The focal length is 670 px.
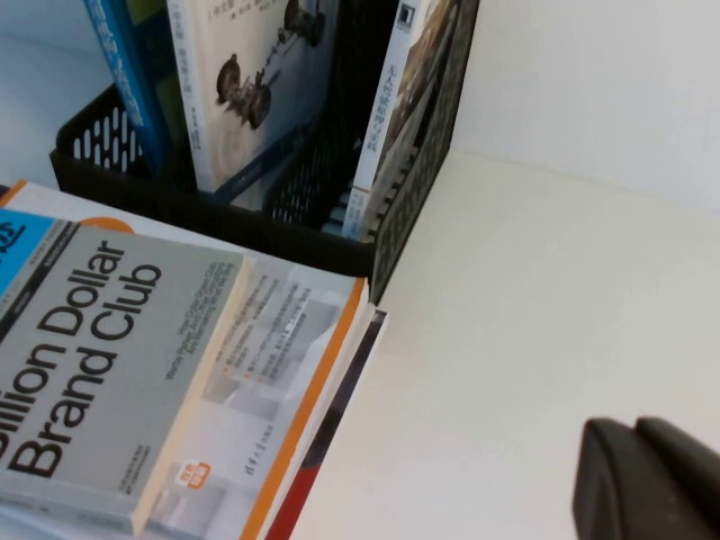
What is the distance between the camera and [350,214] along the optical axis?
0.47 m

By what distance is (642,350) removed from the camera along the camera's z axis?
0.52 meters

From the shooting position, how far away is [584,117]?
610 millimetres

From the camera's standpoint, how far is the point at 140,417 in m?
0.34

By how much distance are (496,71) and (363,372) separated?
0.32 m

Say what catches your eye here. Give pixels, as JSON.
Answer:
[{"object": "book stand", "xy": [423, 135]}]

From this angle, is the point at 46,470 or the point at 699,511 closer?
the point at 699,511

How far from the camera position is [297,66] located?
555 mm

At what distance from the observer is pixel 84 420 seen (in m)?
0.34

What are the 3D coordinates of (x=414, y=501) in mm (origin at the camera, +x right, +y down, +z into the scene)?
(40, 139, 423)

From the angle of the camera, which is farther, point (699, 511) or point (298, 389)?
point (298, 389)

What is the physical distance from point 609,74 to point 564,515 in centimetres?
36.5

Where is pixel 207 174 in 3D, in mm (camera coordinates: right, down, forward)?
(-106, -77, 502)

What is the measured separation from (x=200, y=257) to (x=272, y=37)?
0.19 metres

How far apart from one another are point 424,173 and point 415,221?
0.05 m

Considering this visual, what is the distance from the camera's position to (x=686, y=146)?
1.964ft

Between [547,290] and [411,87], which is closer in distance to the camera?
[411,87]

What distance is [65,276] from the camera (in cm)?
39.9
